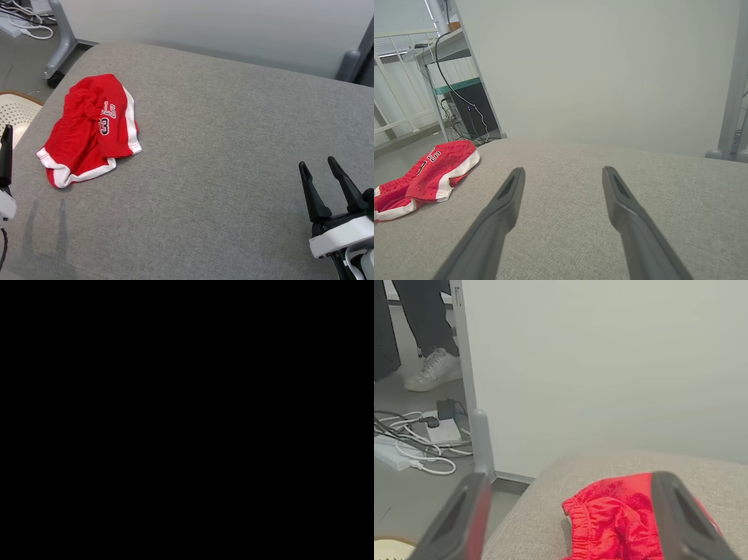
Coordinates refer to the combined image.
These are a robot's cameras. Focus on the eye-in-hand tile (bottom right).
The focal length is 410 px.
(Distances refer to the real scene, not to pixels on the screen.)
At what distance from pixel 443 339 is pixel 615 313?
1053 mm

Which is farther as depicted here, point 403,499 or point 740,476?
point 403,499

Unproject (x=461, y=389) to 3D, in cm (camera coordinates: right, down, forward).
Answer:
(-40.4, -12.2, 168.7)

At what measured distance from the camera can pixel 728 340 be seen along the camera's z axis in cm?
68.4

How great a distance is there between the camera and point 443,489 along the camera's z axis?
109.5 centimetres

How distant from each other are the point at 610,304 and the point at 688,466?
14.11 inches

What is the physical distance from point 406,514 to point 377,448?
1.153 feet

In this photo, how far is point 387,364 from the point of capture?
6.193ft

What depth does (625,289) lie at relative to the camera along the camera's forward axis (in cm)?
71.1

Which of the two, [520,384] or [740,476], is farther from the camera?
[520,384]

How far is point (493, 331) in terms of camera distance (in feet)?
2.756

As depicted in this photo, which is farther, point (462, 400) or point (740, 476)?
point (462, 400)

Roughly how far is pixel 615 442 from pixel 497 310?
0.351 metres

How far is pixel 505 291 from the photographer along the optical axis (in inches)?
31.18

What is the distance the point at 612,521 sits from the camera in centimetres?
33.3

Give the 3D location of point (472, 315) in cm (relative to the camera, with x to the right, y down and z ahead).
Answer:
(-17.7, -20.6, 84.2)

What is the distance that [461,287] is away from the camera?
32.12 inches
